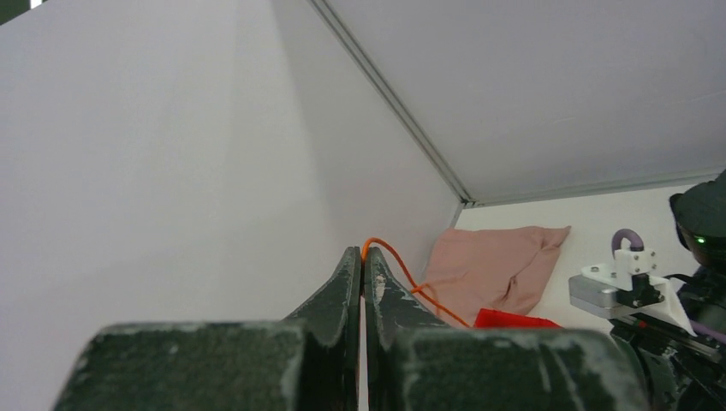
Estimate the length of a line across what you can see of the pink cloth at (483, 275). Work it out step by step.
Real size ≈ 30.5 cm
Opposite edges: (425, 277), (551, 273)
Apparent size = √((551 − 425)² + (277 − 273)²) = 126 px
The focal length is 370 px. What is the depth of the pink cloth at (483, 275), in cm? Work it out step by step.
Distance from the camera = focal length × real size / apparent size = 370 × 30.5 / 126 = 89.6 cm
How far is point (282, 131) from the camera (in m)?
0.796
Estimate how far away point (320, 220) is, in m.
0.833
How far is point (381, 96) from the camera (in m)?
0.997
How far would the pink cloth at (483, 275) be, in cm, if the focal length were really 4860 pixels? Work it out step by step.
Distance from the camera = focal length × real size / apparent size = 4860 × 30.5 / 126 = 1176.4 cm
